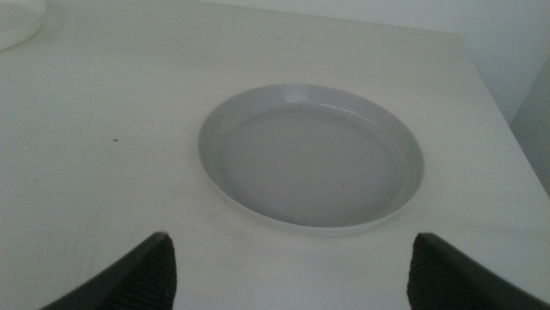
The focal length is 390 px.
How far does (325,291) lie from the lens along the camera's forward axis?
0.23 m

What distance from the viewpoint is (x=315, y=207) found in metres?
0.28

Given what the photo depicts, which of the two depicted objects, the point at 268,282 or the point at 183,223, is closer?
the point at 268,282

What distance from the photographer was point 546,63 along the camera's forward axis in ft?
1.85

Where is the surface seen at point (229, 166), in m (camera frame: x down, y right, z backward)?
(0.008, -0.032, -0.314)

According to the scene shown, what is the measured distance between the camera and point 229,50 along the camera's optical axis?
48.1cm

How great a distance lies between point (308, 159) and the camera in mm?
326

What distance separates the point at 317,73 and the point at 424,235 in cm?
35.7

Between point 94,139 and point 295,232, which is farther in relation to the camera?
point 94,139

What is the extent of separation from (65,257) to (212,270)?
0.09m

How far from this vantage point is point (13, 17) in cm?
50.7

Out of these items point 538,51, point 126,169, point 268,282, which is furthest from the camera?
point 538,51

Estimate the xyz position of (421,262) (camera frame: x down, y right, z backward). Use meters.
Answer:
(0.030, 0.043, -0.110)

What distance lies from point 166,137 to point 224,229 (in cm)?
11.6

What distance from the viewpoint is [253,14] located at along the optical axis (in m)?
0.58

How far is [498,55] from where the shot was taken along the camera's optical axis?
0.58 meters

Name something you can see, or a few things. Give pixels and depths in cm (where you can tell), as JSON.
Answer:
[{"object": "white bowl", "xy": [18, 21]}, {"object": "grey bowl", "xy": [311, 155], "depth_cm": 33.1}]

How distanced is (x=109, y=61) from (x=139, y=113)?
112mm
